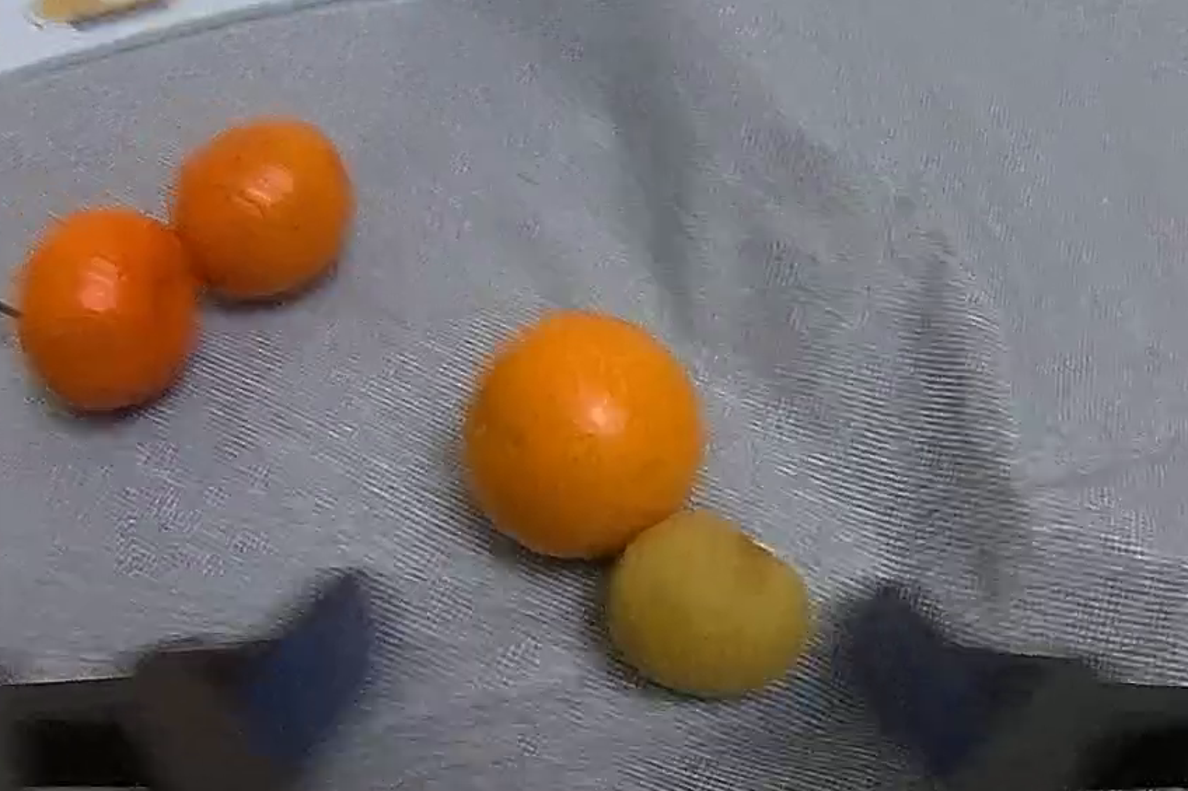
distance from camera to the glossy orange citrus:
15.3 centimeters.
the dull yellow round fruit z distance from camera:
14.3 centimeters.
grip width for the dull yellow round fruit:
2.9 centimeters.
